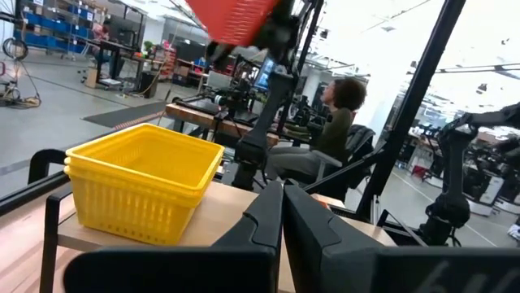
need width of the yellow basket at column 136, row 194
Answer in inches. A rough figure will do.
Answer:
Roughly 4 in
Depth of the yellow basket at column 136, row 194 from the viewer in inches? A rough figure will do.
Answer:
Roughly 9 in
